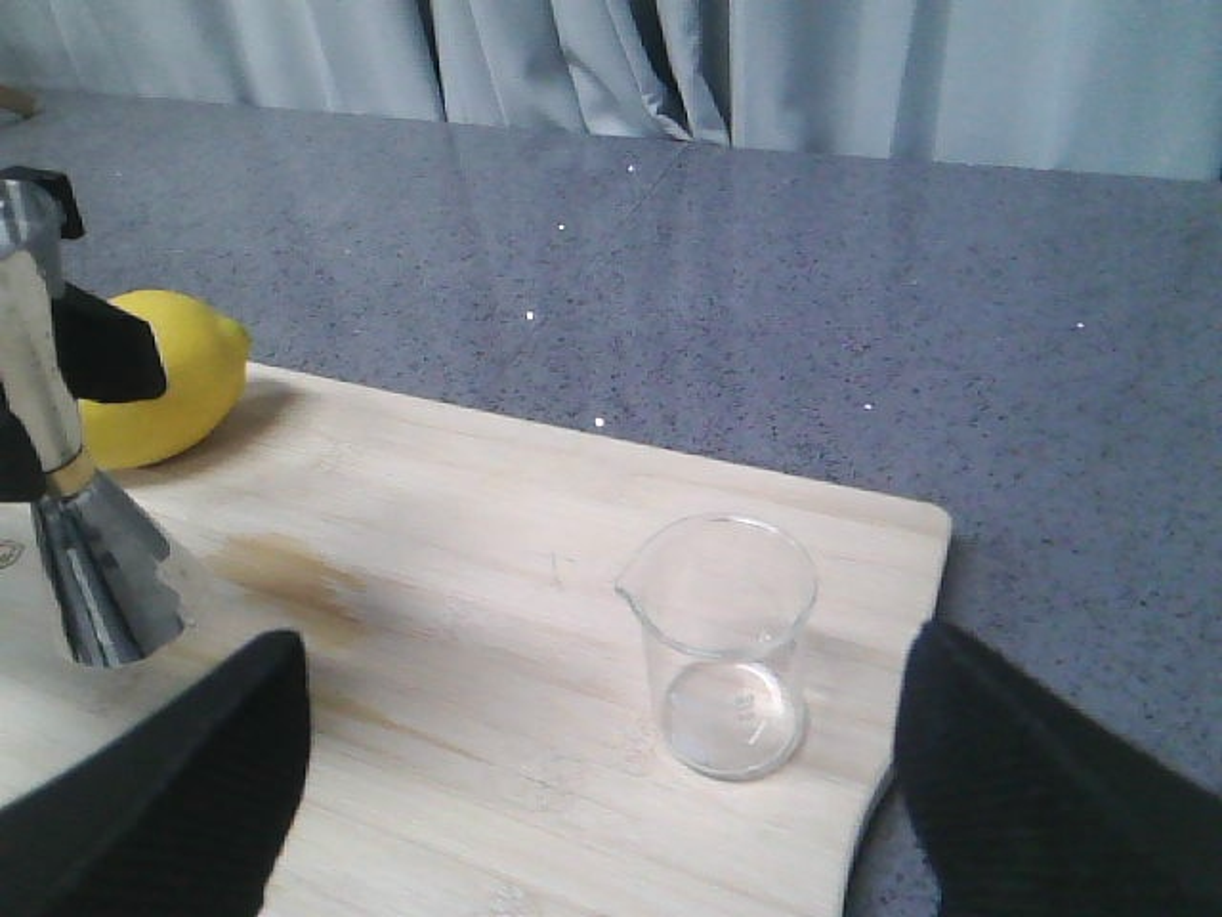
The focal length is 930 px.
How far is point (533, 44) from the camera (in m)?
0.672
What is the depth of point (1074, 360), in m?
0.435
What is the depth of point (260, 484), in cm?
39.5
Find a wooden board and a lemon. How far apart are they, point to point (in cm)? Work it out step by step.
Wooden board: at (443, 545), depth ≈ 35.7 cm
Lemon: at (201, 342), depth ≈ 38.7 cm
Gap in the image plane ≈ 13.2 cm
Depth gap = 38.7 - 35.7 = 3.0 cm
Distance = √(gap in the image plane² + depth gap²) = √(13.2² + 3.0²) = 13.5 cm
